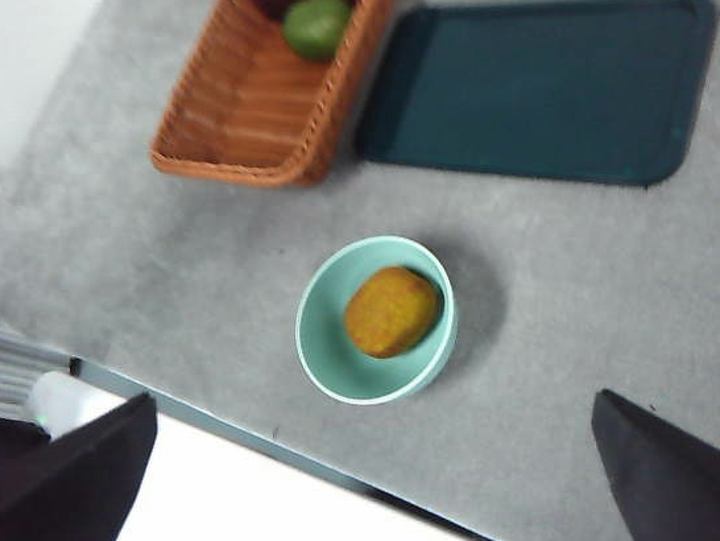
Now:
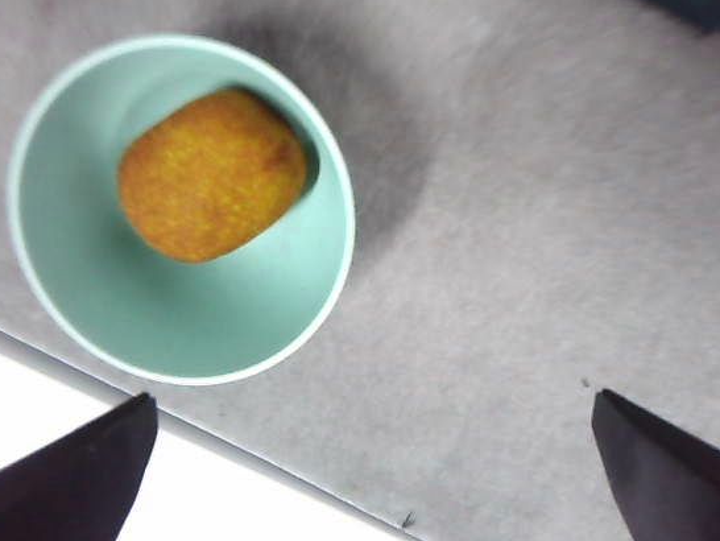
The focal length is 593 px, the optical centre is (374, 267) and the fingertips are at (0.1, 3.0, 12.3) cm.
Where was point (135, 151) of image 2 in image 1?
[353, 300]
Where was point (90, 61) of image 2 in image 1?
[342, 252]
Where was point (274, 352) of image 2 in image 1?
[400, 387]
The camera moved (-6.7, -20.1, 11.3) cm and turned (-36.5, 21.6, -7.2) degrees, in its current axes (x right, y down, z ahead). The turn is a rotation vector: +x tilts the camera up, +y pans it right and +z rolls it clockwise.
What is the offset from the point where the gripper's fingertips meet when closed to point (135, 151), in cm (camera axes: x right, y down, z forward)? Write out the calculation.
In image 1: (353, 300)
Lens distortion: small
Without the rotation = (353, 300) rotated by (36.5, -21.6, 7.2) degrees = (100, -170)
Parallax in y = -170 - 151 = -321 px
Pixels from centre = -170 - 267 = -437 px
Depth = (focal length * move down - pixels from centre * move ahead) / parallax = (593 * (-20.1) - (-437) * 11.3) / (-321) = (-11919.3 - (-4938.1)) / (-321) = -6981.2 / (-321) = 21.7 cm
Right of the camera = (x - centre x) * depth / focal length = (135 - 374) * 21.7 / 593 = -8.7 cm
Down from the camera = (y - centre y) * depth / focal length = (151 - 267) * 21.7 / 593 = -4.2 cm
Offset = (right, down, depth) - fingertips = (-8.7, -4.2, 21.7) - (0.1, 3.0, 12.3) = (-8.8, -7.2, 9.4) cm
Between the fingers? no
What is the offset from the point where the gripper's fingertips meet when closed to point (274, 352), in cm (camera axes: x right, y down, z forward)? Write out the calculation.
In image 1: (400, 387)
Lens distortion: small
Without the rotation = (400, 387) rotated by (36.5, -21.6, 7.2) degrees = (162, -33)
Parallax in y = -33 - 352 = -385 px
Pixels from centre = -33 - 267 = -300 px
Depth = (focal length * move down - pixels from centre * move ahead) / parallax = (593 * (-20.1) - (-300) * 11.3) / (-385) = (-11919.3 - (-3390)) / (-385) = -8529.3 / (-385) = 22.2 cm
Right of the camera = (x - centre x) * depth / focal length = (274 - 374) * 22.2 / 593 = -3.7 cm
Down from the camera = (y - centre y) * depth / focal length = (352 - 267) * 22.2 / 593 = 3.2 cm
Offset = (right, down, depth) - fingertips = (-3.7, 3.2, 22.2) - (0.1, 3.0, 12.3) = (-3.8, 0.2, 9.9) cm
Between the fingers? no
